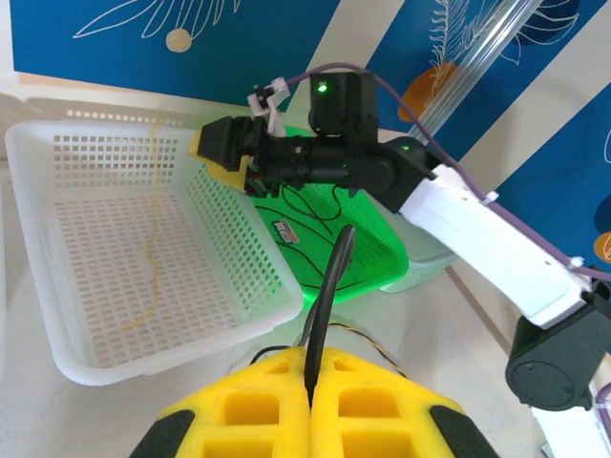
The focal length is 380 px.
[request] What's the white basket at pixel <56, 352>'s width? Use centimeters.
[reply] I'd put it at 26.8 cm.
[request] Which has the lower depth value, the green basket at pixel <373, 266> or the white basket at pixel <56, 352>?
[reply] Closer: the white basket
